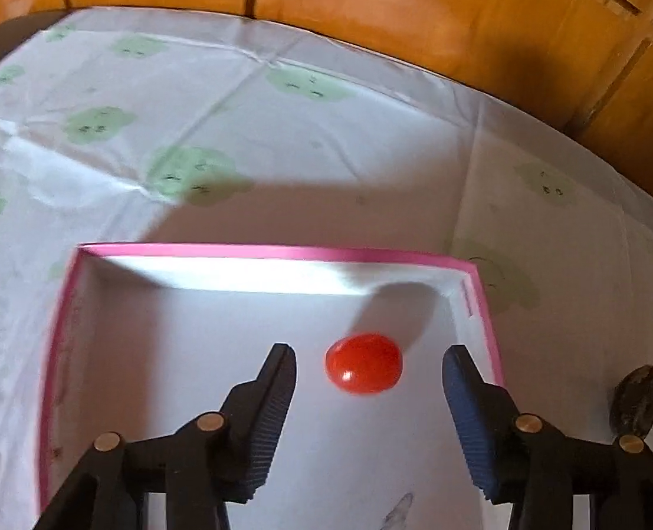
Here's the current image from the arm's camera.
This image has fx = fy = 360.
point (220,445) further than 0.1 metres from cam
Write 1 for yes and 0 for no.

0

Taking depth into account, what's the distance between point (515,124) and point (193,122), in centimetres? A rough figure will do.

28 centimetres

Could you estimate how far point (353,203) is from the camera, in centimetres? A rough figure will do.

21 centimetres

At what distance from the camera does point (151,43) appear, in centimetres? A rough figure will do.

28 centimetres

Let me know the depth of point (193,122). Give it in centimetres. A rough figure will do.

23 centimetres

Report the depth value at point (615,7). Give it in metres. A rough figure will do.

0.18 metres

